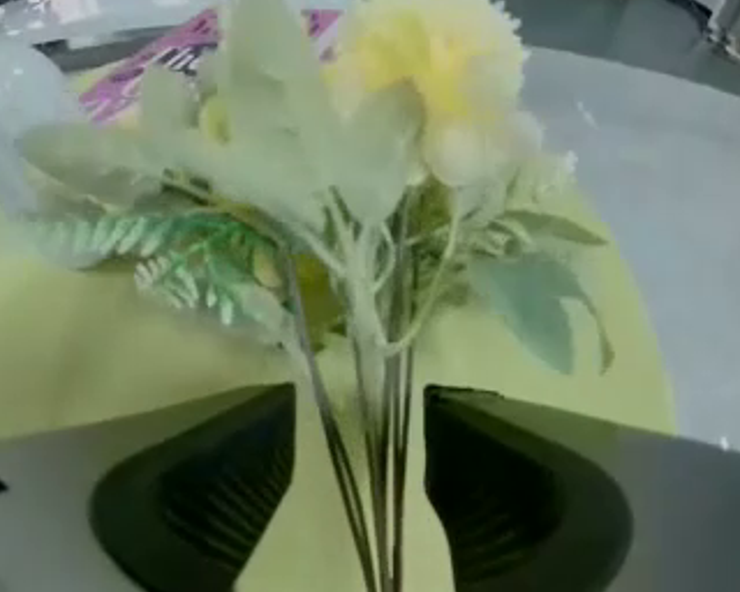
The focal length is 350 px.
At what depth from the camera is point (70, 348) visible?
0.517 ft

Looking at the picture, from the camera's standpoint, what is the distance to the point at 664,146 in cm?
138.8

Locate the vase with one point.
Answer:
[8,114]

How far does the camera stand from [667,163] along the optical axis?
52.68 inches

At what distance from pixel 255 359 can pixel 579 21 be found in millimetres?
2391

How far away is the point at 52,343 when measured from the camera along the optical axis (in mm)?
158

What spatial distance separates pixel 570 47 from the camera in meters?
1.26

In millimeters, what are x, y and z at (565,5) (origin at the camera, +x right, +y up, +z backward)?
(1305, 1779, -1574)

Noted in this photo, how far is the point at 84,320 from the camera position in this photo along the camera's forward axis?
16.4 centimetres

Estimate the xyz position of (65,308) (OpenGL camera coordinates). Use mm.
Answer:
(-174, -16, -165)

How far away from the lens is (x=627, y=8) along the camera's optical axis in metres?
1.72

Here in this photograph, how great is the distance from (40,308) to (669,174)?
6.737 feet

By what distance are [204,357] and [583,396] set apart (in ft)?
0.62

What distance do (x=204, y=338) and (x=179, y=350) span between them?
0.046ft

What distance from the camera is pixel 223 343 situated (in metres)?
0.17
